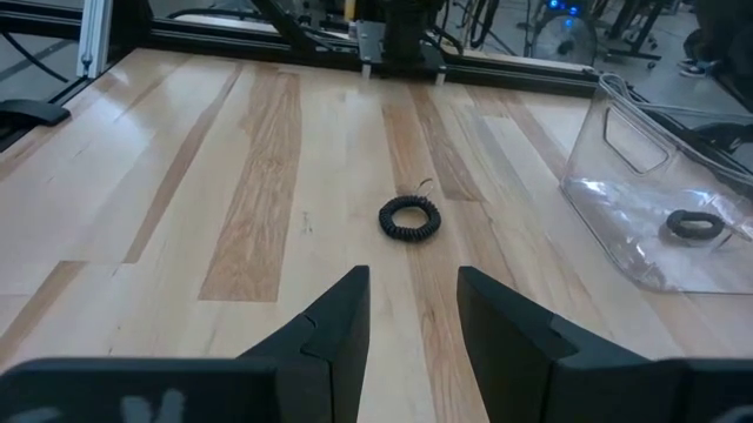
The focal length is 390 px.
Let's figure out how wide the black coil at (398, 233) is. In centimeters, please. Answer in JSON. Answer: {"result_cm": 4.9}
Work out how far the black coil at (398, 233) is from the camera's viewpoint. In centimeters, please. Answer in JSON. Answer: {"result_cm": 28.6}
